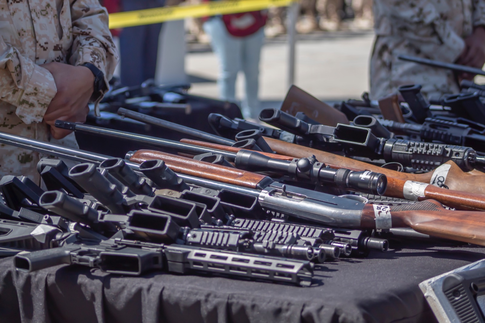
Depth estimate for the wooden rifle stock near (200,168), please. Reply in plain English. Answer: Around 1.51 metres.
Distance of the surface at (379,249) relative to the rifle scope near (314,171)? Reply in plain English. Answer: It comes to 0.21 metres.
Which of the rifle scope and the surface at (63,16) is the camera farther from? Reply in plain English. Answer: The surface at (63,16), by depth.
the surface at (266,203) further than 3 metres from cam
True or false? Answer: false
